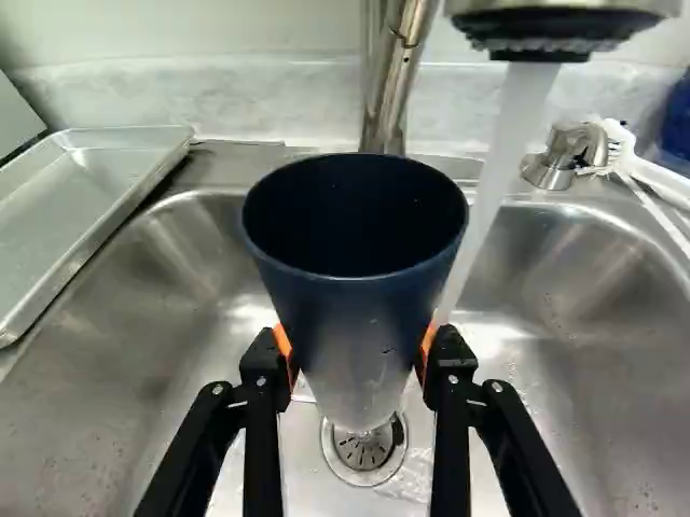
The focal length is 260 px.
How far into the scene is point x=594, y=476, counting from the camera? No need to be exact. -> Approximately 27 centimetres.
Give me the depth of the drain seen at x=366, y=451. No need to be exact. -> Approximately 32 centimetres.
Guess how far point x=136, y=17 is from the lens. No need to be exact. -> Approximately 29 centimetres.
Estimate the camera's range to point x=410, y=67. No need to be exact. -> Approximately 19 centimetres.
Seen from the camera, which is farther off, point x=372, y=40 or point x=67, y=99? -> Point x=67, y=99.
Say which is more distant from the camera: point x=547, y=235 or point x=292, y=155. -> Point x=292, y=155.
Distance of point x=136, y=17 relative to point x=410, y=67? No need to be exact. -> Approximately 36 centimetres.
